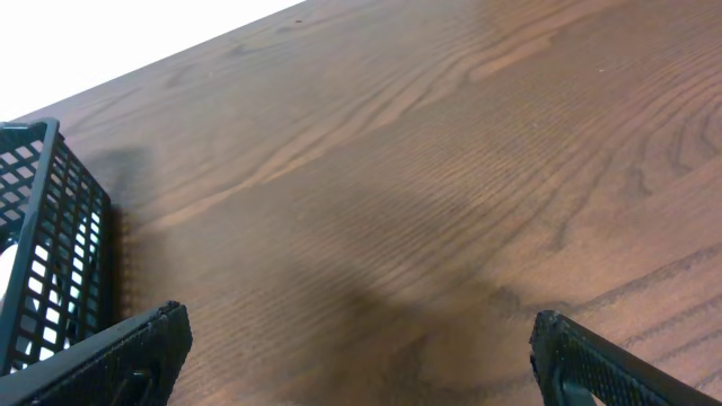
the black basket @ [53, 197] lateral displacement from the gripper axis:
8.1 inches left.
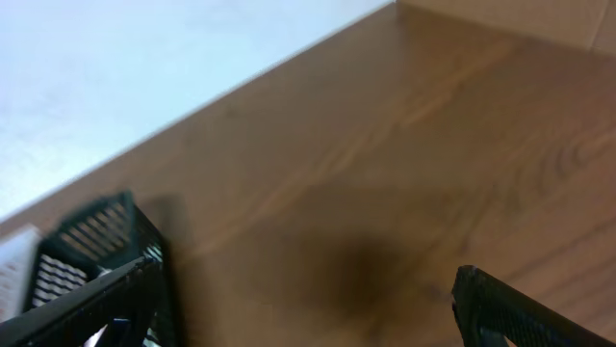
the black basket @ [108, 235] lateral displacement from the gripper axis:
10.2 inches left.
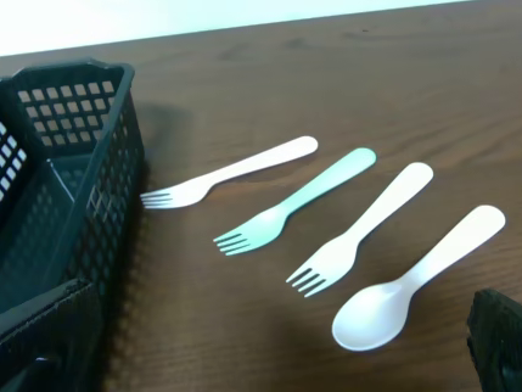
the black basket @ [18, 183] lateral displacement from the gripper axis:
8.9 inches left.
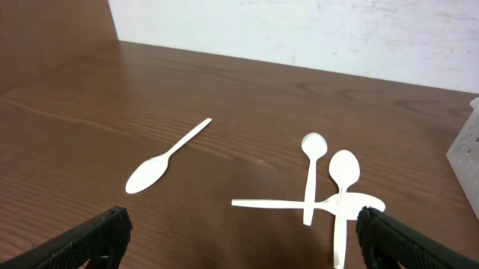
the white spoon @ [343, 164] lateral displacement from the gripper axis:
5.3 inches right.
